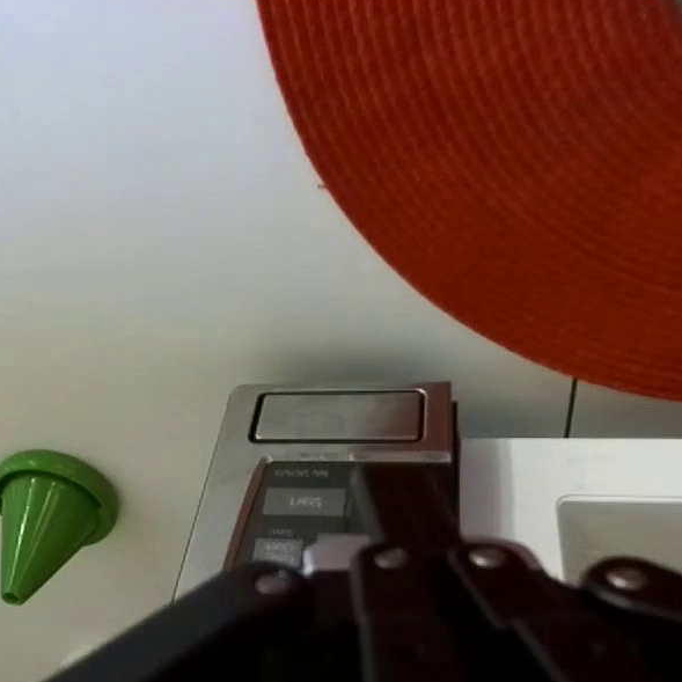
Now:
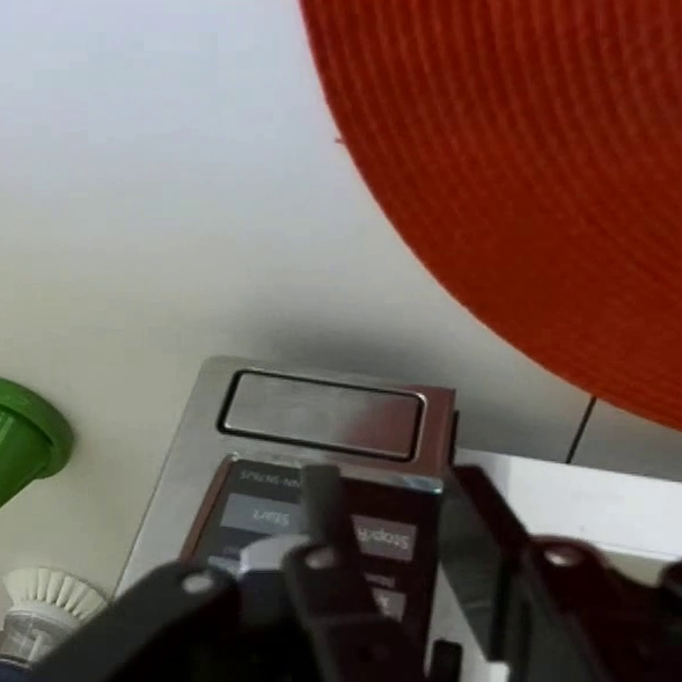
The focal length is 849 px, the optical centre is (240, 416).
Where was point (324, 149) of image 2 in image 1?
[310, 195]
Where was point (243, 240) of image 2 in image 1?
[252, 284]
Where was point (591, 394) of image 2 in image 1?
[570, 376]
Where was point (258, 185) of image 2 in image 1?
[259, 234]
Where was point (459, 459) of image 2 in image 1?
[464, 442]
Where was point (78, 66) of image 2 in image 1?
[101, 158]
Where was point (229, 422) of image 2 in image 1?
[259, 434]
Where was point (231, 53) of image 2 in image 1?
[224, 128]
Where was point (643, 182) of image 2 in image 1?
[572, 181]
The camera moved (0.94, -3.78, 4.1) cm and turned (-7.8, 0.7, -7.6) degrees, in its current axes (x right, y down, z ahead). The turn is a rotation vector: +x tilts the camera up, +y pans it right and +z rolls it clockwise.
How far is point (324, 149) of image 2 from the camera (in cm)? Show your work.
Same point in image 1: (310, 195)
Lens distortion: small
With the camera's turn undone = (310, 195) rotated by (7.8, -0.7, 7.6) degrees = (340, 78)
Disparity in y = 78 − 149 = -71 px
Pixels from centre = 78 − 416 = -338 px
Depth = (focal length × move down − pixels from centre × move ahead) / disparity = (849 × (-3.78) − (-338) × 4.1) / (-71) = (-3209.22 − (-1385.8)) / (-71) = -1823.42 / (-71) = 25.7 cm
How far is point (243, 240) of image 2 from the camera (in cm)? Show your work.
Same point in image 1: (252, 284)
Lens distortion: small
With the camera's turn undone = (252, 284) rotated by (7.8, -0.7, 7.6) degrees = (268, 165)
Disparity in y = 165 − 240 = -75 px
Pixels from centre = 165 − 416 = -251 px
Depth = (focal length × move down − pixels from centre × move ahead) / disparity = (849 × (-3.78) − (-251) × 4.1) / (-75) = (-3209.22 − (-1029.1)) / (-75) = -2180.12 / (-75) = 29.1 cm
